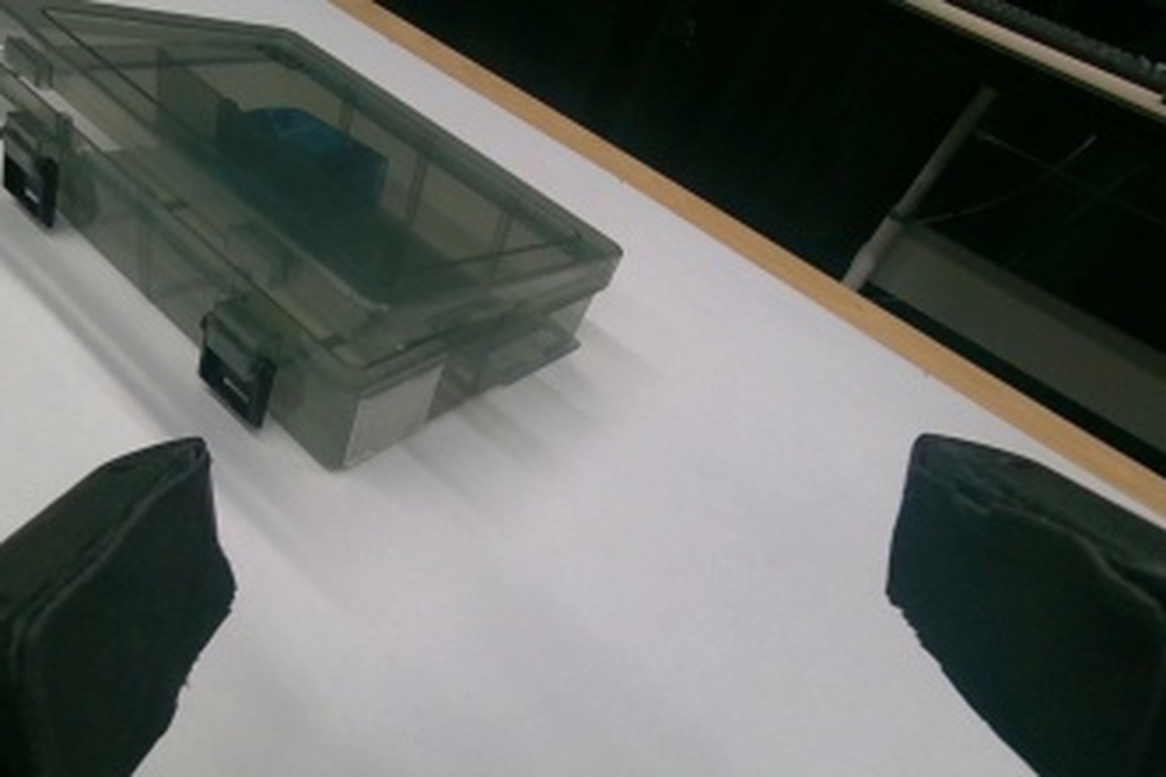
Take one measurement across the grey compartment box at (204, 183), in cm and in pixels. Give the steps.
Physical size ≈ 19.8 cm
Opposite edges: (2, 50), (505, 381)
Apparent size = √((505 - 2)² + (381 - 50)²) = 602 px
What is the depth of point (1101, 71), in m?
1.061
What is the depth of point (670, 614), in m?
0.223
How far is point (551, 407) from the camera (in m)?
0.278
